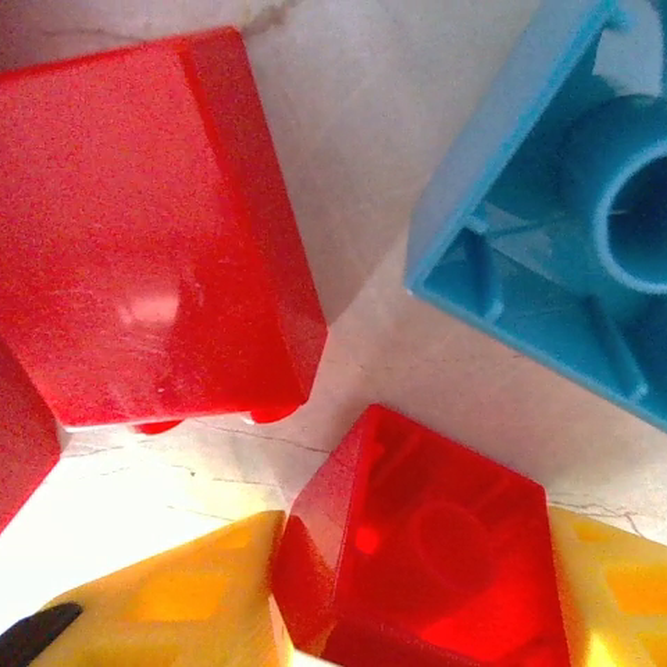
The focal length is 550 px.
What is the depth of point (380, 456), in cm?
7.2
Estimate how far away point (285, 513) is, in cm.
9.6
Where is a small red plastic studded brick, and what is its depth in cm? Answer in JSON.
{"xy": [10, 438], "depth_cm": 7.6}
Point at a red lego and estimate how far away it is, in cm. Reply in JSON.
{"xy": [414, 556], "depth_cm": 6.5}
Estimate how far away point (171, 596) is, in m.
0.07
